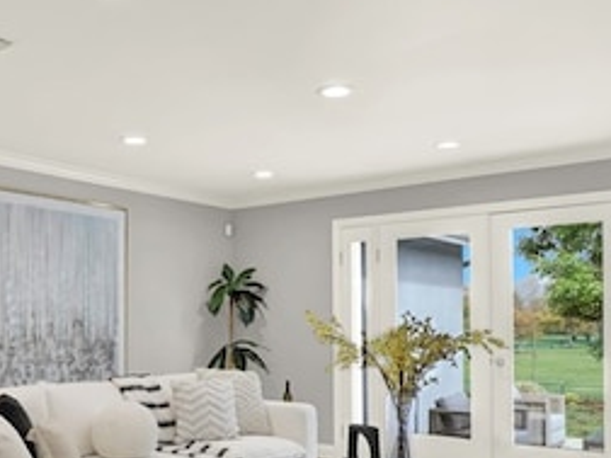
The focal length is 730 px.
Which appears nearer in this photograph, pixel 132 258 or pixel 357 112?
pixel 357 112

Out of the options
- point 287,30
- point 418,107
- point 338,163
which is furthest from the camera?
point 338,163

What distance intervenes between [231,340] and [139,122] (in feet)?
10.1

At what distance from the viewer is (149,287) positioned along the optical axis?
20.2ft

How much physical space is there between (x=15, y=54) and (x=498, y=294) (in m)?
4.00

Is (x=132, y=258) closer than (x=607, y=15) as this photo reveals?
No

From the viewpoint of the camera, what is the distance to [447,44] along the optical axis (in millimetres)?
3393

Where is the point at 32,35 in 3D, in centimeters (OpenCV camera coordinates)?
(-116, -81, 305)

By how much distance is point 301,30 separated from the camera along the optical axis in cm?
315

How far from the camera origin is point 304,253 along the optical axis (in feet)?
22.3

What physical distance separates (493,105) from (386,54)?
1.12 m

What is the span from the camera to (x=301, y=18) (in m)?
3.02

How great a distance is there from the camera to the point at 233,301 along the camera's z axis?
22.6 ft

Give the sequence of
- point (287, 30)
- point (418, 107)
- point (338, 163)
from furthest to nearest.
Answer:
1. point (338, 163)
2. point (418, 107)
3. point (287, 30)

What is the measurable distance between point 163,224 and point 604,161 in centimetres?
347

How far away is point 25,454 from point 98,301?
269 cm

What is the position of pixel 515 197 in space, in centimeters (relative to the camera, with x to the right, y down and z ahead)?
(155, -20, 588)

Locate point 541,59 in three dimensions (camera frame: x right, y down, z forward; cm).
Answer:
(105, -75, 364)

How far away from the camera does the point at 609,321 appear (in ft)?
17.8

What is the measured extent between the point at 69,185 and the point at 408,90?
2829mm

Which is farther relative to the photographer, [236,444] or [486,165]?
[486,165]

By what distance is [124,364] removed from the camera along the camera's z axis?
19.0ft

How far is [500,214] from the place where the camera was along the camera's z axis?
592 centimetres
